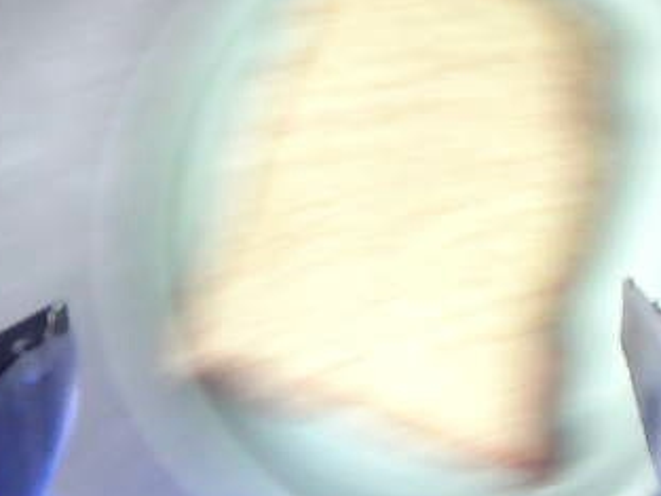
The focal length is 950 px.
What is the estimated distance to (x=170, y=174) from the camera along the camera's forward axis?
333 millimetres

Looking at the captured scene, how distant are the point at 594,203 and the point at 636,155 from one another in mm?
18

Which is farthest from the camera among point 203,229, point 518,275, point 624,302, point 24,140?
point 24,140

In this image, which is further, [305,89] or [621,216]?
[305,89]

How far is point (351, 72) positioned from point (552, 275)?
86 millimetres

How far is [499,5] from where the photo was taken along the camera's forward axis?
270 millimetres

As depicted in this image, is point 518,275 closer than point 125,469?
Yes

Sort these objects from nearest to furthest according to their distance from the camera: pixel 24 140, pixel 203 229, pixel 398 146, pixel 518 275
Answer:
pixel 518 275 < pixel 398 146 < pixel 203 229 < pixel 24 140

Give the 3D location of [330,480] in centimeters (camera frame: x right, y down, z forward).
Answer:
(0.0, 6.9, 29.4)

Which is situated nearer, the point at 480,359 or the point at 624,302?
the point at 624,302

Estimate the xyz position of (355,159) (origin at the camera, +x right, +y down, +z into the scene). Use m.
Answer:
(0.008, -0.026, 0.282)

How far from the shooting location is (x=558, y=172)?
0.254 metres

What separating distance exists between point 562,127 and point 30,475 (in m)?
0.191

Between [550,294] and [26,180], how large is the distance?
213mm

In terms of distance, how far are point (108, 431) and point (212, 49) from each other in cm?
13.6

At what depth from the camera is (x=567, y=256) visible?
261mm

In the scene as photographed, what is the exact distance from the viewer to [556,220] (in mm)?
253

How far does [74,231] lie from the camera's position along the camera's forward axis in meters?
0.356

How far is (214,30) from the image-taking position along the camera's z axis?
32.5 cm

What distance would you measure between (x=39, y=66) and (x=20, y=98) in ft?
0.049

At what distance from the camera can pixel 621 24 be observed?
0.871 ft

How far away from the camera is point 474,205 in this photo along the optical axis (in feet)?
0.866

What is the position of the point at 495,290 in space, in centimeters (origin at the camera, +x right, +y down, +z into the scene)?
(4.4, 1.1, 25.8)
